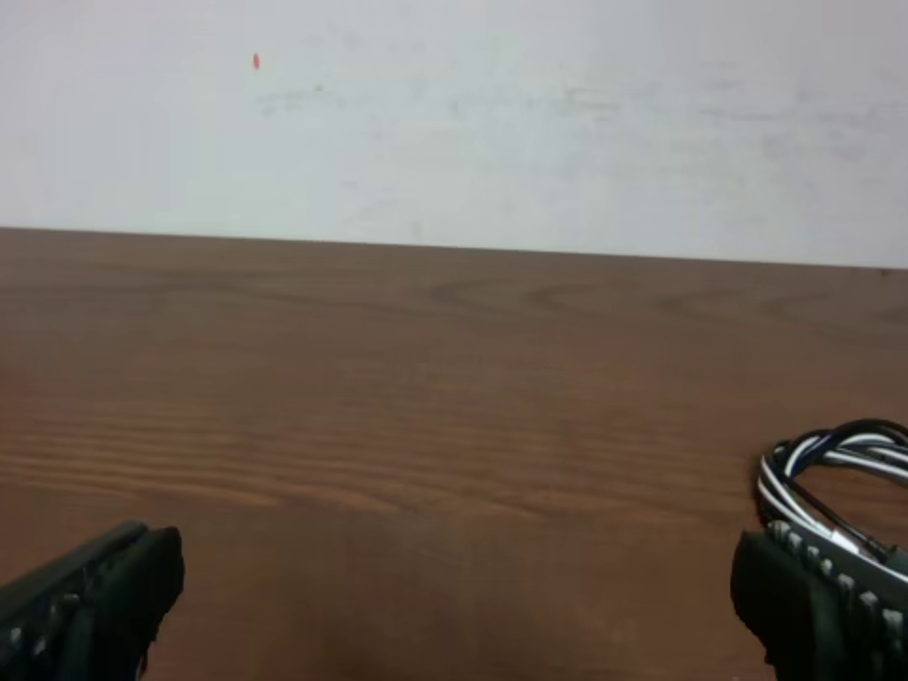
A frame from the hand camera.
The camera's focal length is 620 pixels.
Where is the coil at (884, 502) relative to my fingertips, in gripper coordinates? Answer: Shift 23.5 centimetres right, 15.7 centimetres down and 19.4 centimetres forward.
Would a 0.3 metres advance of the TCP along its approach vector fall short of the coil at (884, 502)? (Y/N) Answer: N
